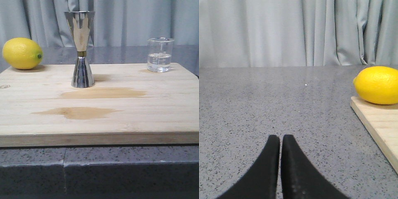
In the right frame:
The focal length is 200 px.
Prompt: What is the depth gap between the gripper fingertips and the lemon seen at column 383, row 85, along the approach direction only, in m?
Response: 0.204 metres

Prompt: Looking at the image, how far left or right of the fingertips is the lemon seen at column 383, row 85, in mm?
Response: 162 millimetres right

